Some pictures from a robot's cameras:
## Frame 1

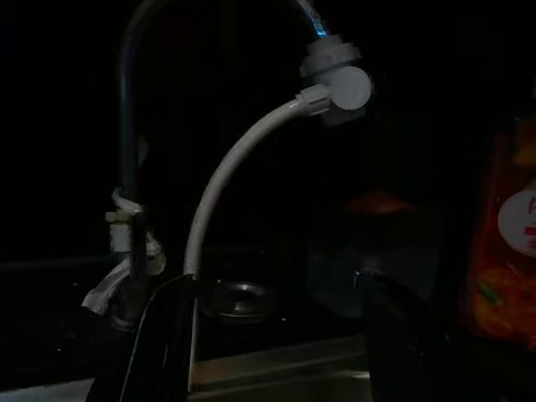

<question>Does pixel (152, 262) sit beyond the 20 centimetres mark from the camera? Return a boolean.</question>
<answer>true</answer>
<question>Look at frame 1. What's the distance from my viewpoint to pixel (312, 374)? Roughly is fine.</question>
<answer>approx. 40 centimetres</answer>
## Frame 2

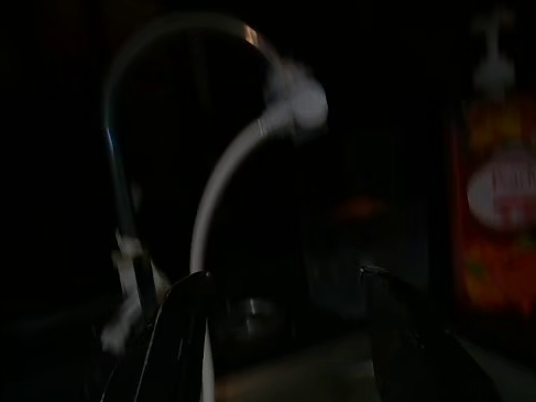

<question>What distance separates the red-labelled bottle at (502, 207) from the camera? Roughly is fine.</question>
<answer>approx. 42 centimetres</answer>
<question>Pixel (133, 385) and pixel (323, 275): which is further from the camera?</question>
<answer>pixel (323, 275)</answer>
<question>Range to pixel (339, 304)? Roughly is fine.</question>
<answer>approx. 47 centimetres</answer>
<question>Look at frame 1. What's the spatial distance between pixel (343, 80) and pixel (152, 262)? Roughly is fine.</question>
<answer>approx. 19 centimetres</answer>
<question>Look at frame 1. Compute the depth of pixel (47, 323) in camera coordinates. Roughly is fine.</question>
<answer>approx. 40 centimetres</answer>
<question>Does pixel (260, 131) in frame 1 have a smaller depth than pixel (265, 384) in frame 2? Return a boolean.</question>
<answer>true</answer>
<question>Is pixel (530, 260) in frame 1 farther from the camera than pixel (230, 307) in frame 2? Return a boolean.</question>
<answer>false</answer>
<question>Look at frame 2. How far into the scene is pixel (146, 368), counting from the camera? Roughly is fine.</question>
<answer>approx. 7 centimetres</answer>
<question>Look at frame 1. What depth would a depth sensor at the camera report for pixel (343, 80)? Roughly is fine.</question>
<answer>approx. 31 centimetres</answer>
